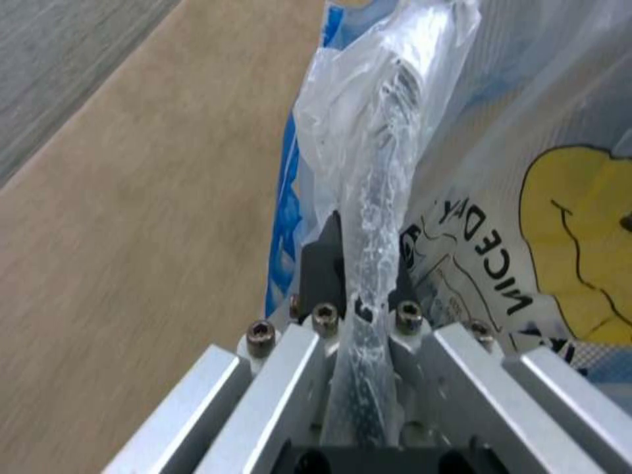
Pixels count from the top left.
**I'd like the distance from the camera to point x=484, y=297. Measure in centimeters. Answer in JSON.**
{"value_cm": 24.1}

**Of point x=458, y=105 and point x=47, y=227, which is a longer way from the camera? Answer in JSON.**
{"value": "point x=47, y=227"}

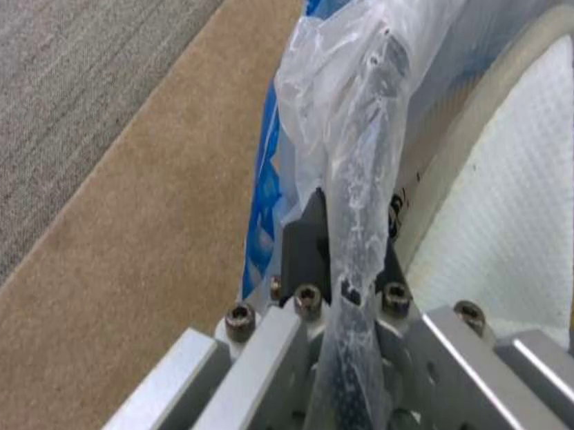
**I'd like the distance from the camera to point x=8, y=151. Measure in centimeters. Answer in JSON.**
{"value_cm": 47.5}

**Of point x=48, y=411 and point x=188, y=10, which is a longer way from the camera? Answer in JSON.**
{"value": "point x=188, y=10"}

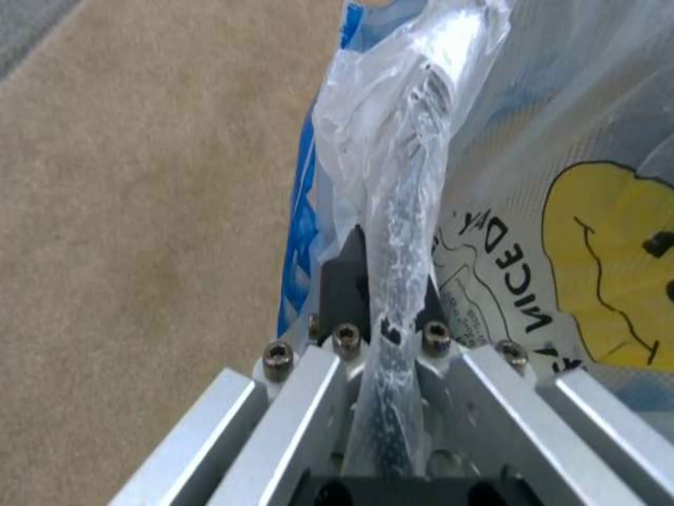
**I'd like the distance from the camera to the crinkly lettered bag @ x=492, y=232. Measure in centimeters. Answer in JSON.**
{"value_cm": 23.5}

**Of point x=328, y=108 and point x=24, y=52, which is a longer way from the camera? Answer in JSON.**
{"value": "point x=24, y=52"}

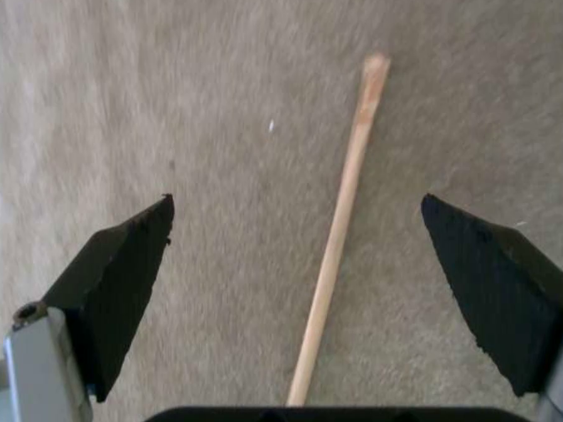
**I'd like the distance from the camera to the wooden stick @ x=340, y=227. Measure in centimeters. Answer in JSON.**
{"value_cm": 23.4}

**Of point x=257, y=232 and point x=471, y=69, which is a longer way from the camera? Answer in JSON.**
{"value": "point x=257, y=232"}

